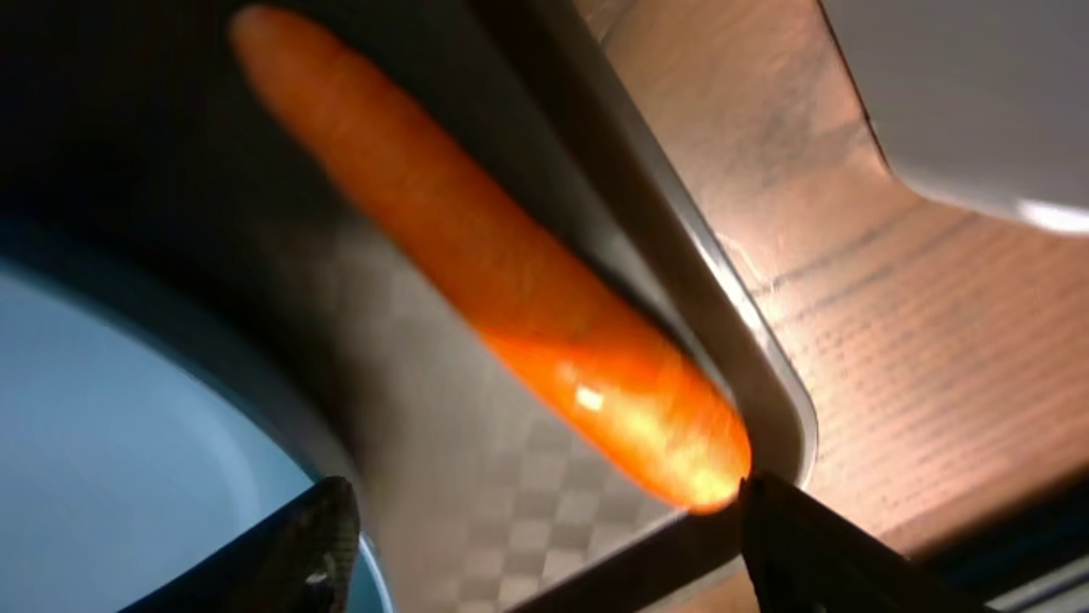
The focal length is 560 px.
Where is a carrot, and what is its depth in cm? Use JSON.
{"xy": [587, 355], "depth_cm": 10.6}
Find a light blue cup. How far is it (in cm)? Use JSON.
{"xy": [148, 465], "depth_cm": 14.0}
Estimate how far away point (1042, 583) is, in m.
0.171
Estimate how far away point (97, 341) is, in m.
0.122
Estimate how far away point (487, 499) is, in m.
0.156
